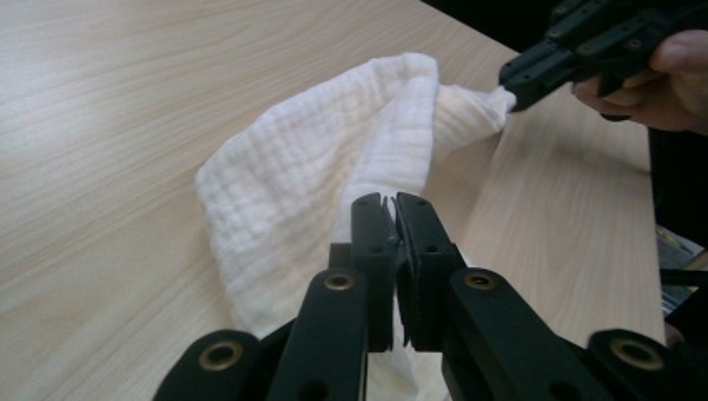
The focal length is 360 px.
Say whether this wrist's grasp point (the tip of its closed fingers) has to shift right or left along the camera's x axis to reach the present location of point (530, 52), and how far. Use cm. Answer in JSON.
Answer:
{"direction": "right", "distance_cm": 9.5}

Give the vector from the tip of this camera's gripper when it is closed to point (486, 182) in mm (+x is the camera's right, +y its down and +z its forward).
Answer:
(88, -21, 153)

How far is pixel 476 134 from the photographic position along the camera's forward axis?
201mm

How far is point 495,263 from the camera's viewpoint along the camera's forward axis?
21.7 centimetres

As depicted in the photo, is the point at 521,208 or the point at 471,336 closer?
the point at 471,336

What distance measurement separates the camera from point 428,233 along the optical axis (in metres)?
0.085

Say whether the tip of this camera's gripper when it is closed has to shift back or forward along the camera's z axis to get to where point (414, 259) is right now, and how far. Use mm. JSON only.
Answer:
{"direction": "back", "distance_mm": 35}

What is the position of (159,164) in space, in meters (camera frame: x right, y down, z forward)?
(-0.105, -0.020, 0.195)

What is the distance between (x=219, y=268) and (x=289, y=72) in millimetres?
184

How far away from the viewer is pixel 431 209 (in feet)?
0.319

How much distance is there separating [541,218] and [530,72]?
106mm

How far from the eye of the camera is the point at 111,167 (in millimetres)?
185

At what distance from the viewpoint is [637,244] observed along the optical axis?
0.269 meters

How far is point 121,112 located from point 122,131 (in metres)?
0.016

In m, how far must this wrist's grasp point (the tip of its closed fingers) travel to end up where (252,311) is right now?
0.069

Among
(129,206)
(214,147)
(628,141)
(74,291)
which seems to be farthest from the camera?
(628,141)

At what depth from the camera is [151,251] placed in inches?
6.40

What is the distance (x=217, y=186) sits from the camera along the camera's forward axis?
0.176 m

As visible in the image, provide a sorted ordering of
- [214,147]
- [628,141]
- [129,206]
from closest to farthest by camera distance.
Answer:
[129,206] < [214,147] < [628,141]

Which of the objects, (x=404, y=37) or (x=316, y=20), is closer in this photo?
(x=316, y=20)

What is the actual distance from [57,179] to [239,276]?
0.106 m

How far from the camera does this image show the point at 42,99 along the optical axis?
0.201 m

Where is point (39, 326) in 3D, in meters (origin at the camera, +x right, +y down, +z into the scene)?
(-0.116, 0.046, 0.133)

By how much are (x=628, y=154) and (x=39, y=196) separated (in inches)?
18.39

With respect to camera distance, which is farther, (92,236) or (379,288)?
(92,236)

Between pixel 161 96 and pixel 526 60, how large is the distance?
0.225m

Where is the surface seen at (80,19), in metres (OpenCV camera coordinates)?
(-0.197, -0.131, 0.259)
